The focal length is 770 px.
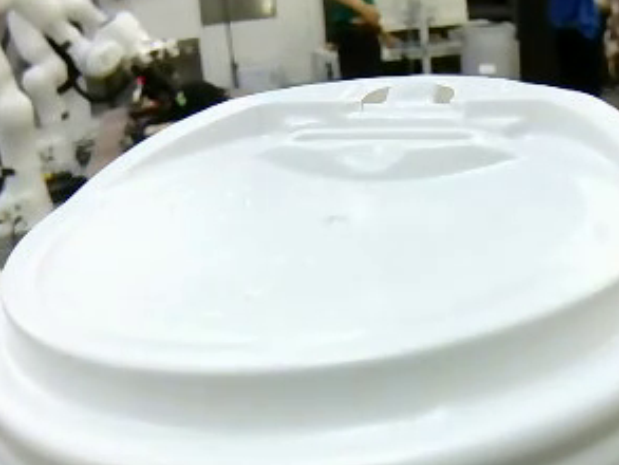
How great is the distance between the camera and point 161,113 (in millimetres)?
2313

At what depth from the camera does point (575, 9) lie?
4.08 m

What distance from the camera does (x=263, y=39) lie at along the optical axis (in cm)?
614.1

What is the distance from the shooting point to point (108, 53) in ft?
7.08

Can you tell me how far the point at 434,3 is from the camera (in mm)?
4906

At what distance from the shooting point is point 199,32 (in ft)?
19.84
